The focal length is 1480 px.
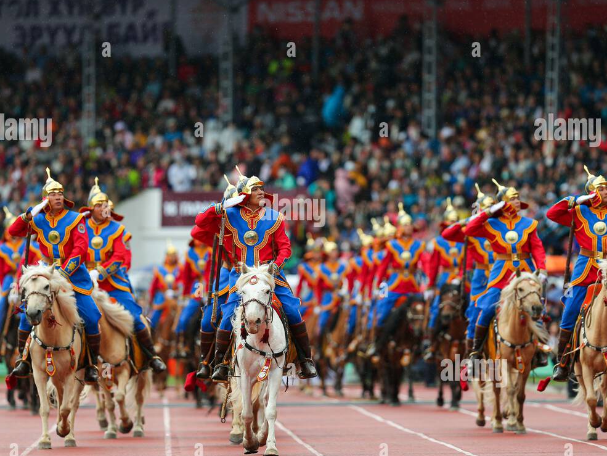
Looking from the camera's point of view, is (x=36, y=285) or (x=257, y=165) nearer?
(x=36, y=285)

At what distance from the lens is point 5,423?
19592mm

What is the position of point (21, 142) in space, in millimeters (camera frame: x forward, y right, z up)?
(42678, -8136, 2469)

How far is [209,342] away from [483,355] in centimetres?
373

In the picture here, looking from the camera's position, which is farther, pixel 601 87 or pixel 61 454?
pixel 601 87

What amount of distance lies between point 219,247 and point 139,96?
28.4 m

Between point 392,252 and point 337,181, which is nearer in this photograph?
point 392,252

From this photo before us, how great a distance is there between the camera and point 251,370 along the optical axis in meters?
14.0

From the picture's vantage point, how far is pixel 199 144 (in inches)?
1580

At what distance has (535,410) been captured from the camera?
21.8m

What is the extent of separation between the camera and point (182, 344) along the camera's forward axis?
22.2 m

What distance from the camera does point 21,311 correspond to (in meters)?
15.7

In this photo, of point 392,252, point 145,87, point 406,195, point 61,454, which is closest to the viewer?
point 61,454

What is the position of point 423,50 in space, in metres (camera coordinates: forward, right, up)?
(39.72, 3.22, 4.75)

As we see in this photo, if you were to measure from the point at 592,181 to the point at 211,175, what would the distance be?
22.1 m

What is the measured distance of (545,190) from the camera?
3116 cm

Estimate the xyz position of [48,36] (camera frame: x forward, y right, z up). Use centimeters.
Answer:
(4502, -773, 580)

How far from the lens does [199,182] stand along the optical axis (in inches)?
1490

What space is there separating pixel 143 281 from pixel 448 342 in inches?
492

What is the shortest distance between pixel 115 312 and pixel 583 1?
25584 mm

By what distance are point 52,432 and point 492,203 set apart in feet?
19.7

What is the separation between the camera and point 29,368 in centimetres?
1550

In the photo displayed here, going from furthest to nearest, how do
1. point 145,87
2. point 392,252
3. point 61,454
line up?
point 145,87 > point 392,252 > point 61,454
